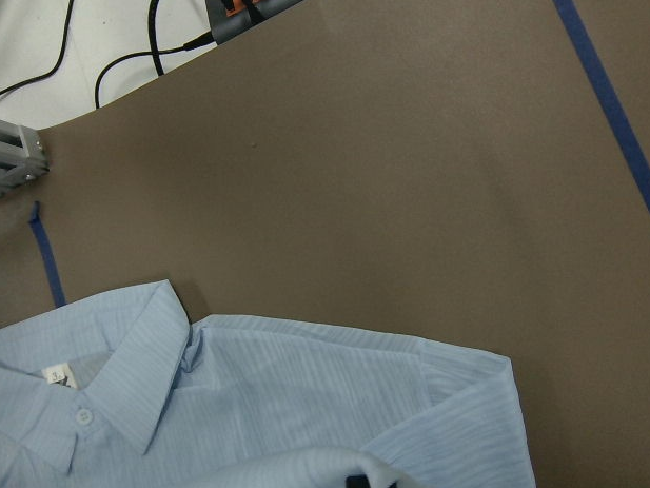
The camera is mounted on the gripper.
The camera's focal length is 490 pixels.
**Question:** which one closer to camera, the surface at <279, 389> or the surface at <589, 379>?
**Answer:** The surface at <589, 379>.

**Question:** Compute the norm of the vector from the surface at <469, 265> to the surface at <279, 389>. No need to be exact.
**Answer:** About 0.15 meters.

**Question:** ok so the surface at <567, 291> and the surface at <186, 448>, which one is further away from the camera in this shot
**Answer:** The surface at <186, 448>.

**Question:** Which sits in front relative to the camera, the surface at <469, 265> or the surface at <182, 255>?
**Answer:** The surface at <469, 265>.

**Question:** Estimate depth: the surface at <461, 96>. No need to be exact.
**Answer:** About 0.31 meters.

